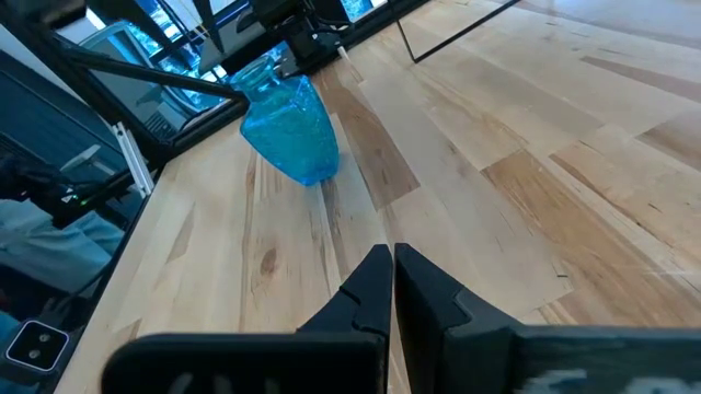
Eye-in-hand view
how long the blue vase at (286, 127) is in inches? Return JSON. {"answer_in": 5.1}
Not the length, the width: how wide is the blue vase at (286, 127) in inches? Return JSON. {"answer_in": 3.2}
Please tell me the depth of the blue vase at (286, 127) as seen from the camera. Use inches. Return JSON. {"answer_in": 13.0}
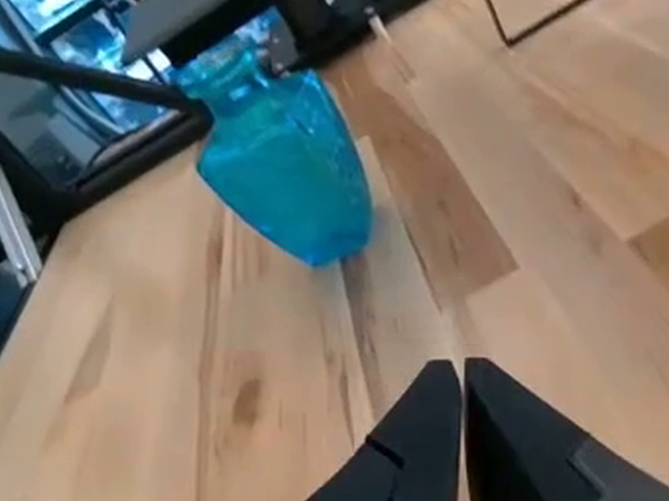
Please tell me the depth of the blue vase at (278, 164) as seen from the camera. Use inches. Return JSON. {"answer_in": 13.1}
